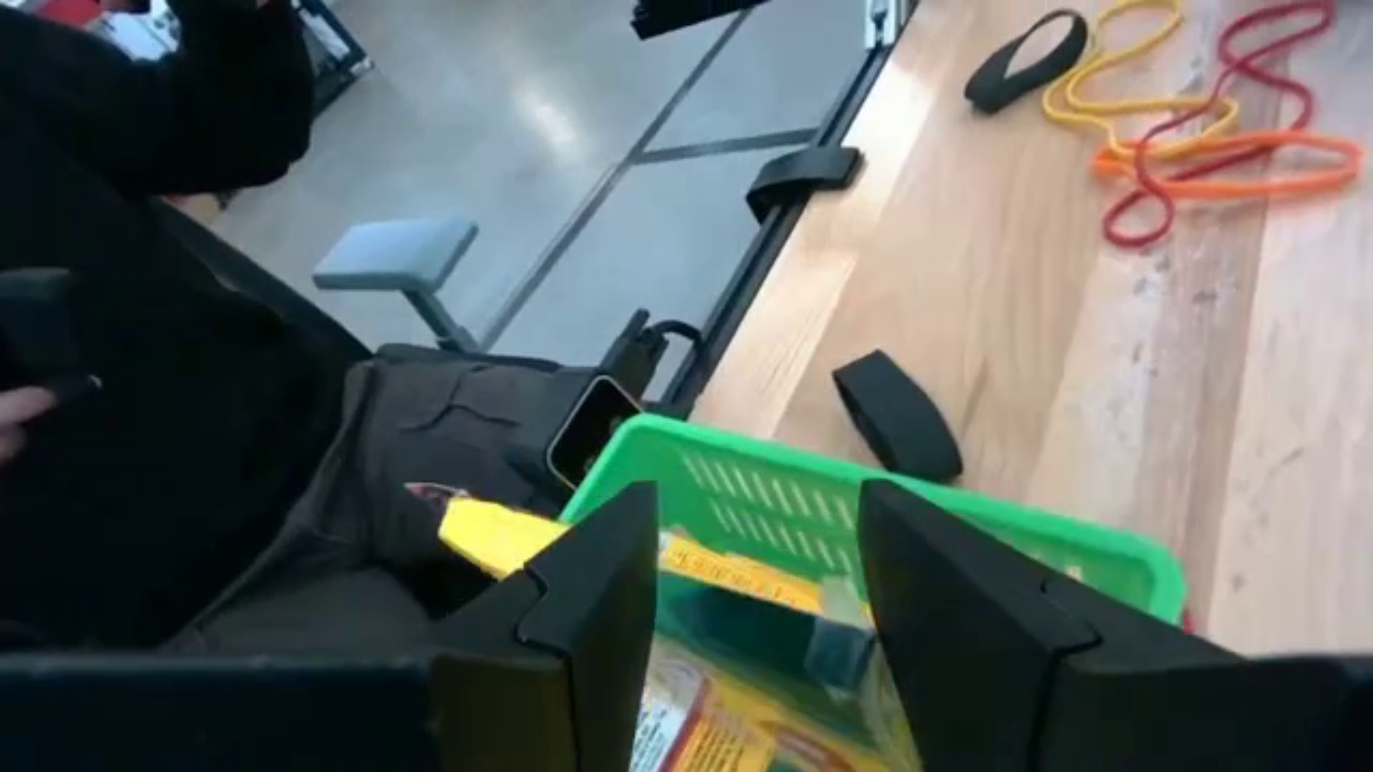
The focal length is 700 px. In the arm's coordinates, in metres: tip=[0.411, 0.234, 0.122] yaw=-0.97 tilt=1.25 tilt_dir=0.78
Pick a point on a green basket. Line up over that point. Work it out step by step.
Green basket: pixel (760, 496)
Spot straight below the gripper: (939, 751)
Error right in the image ≈ -0.024 m
Error up in the image ≈ 0.058 m
Image right, in the arm's axes = (cos(yaw), sin(yaw)) = (cos(-0.97), sin(-0.97)) = (0.565, -0.825)
Image up, in the arm's axes = (-sin(yaw), cos(yaw)) = (0.825, 0.565)
Move = error right · image right + error up · image up = -0.024 · (0.565, -0.825) + 0.058 · (0.825, 0.565) = (0.034, 0.053) m
Goal = tip + move = (0.411, 0.234) + (0.034, 0.053) = (0.445, 0.287) m
Distance to move = √(0.034² + 0.053²) = 0.063 m
Already lined up (within 0.02 m)? 0.063 ≥ 0.02, so no
